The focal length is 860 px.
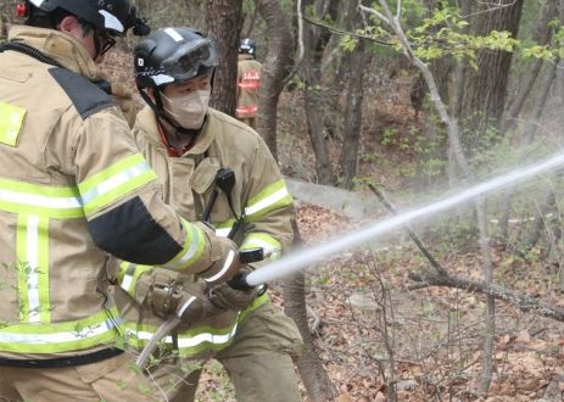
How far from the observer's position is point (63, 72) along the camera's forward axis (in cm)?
288

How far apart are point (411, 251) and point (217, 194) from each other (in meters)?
4.48

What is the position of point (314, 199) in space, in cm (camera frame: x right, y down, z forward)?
(50, -3, 1305)

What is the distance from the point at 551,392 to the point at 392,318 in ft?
3.15

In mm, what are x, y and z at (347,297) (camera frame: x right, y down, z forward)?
(420, 617, 5527)

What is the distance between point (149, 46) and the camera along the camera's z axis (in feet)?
12.3

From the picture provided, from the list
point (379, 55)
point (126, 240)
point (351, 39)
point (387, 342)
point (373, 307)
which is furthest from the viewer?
point (379, 55)

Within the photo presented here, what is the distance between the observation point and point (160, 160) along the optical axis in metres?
3.75

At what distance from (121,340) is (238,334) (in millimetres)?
1032

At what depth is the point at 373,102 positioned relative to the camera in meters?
22.2

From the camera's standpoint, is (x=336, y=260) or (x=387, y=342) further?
(x=336, y=260)

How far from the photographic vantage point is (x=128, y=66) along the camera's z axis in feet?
60.3

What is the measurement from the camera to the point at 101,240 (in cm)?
276

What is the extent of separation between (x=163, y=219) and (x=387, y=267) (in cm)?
373

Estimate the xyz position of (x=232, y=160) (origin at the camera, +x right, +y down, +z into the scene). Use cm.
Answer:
(-22, -18, 381)

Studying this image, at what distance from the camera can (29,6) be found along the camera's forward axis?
9.97 feet

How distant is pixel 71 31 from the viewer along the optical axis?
3076 mm

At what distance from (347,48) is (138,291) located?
7028 millimetres

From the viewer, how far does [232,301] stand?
362 cm

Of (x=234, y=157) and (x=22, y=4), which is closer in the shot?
(x=22, y=4)

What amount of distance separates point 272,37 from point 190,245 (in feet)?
8.63

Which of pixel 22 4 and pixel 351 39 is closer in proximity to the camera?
pixel 22 4

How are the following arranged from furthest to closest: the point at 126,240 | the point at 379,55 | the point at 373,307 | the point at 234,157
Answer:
the point at 379,55 → the point at 373,307 → the point at 234,157 → the point at 126,240
